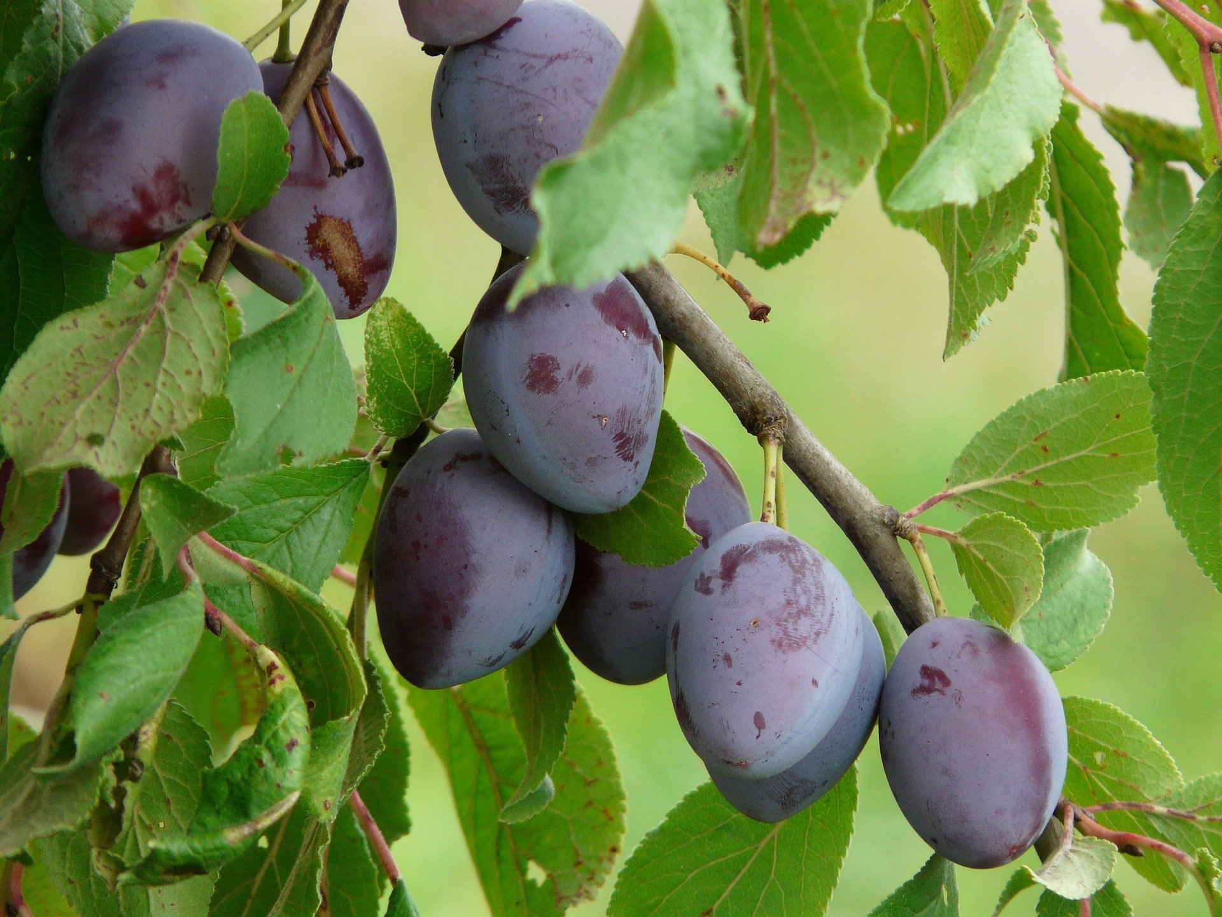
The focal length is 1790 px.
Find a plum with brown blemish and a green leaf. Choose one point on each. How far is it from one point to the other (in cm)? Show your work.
Plum with brown blemish: at (464, 564), depth: about 28.8 cm
Green leaf: at (949, 230), depth: about 30.1 cm
Difference across the image: about 9.8 cm
Depth difference = 30.1 - 28.8 = 1.3 cm
Total distance = sqrt(difference across the image^2 + depth difference^2) = sqrt(9.8^2 + 1.3^2) = 9.9 cm
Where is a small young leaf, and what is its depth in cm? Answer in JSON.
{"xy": [1089, 256], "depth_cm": 37.9}
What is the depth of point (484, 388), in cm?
27.7
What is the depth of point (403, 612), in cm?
29.2
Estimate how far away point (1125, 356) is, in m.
0.372
